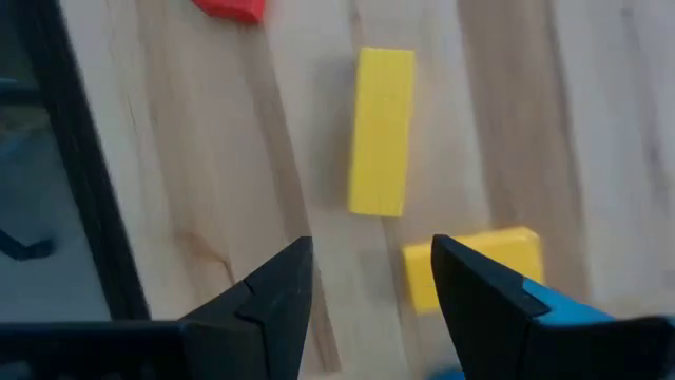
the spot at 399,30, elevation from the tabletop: 0.0 centimeters
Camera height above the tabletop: 16.5 centimeters
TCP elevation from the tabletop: 5.8 centimeters
